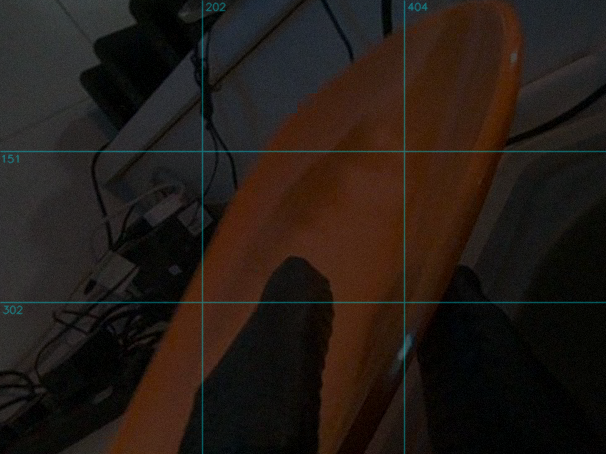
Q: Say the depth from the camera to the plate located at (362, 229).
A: The depth is 0.183 m.
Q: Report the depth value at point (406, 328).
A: I'd estimate 0.078 m.
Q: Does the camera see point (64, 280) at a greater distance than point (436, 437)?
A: Yes
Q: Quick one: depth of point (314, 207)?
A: The camera is 0.222 m from point (314, 207).
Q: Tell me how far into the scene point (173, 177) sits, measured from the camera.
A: It's roughly 0.752 m from the lens.
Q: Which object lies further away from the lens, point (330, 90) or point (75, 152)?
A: Point (75, 152), it's more distant.
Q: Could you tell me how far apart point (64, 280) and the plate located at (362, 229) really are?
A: They're about 0.701 m apart.
